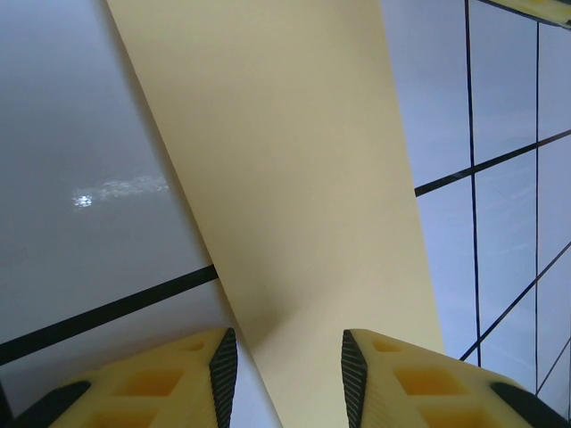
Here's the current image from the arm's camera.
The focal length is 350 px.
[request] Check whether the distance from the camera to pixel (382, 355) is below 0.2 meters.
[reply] Yep
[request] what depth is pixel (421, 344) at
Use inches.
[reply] 6.4 inches
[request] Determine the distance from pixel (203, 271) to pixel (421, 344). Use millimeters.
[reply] 119 millimeters
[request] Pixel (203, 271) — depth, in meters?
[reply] 0.090 meters
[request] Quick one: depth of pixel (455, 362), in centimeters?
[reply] 7.2 centimeters
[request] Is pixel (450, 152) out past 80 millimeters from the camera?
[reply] Yep
